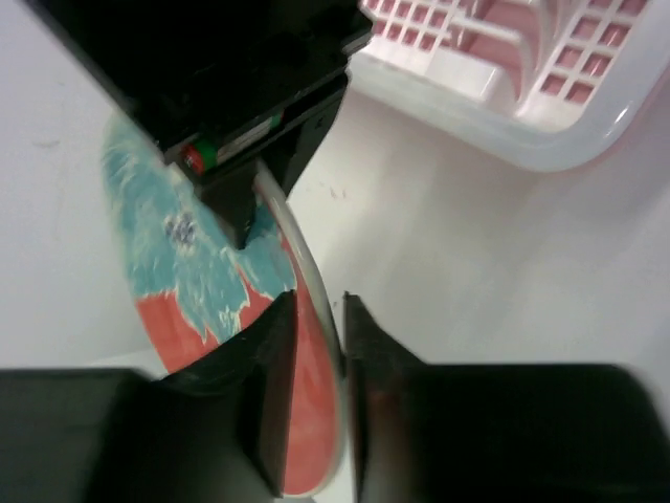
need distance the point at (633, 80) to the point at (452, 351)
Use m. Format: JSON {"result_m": 0.268}
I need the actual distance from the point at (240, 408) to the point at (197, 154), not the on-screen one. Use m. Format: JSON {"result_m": 0.067}
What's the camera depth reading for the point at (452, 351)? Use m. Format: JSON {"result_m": 0.375}
